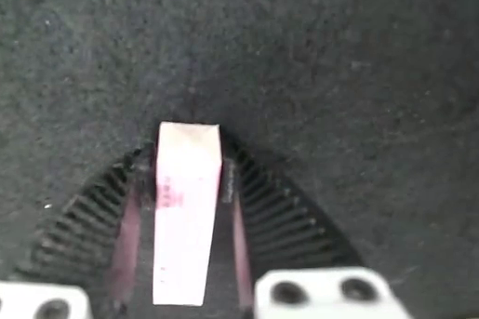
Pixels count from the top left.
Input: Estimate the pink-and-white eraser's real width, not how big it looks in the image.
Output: Approximately 17 mm.
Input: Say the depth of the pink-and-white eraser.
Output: Approximately 124 mm.
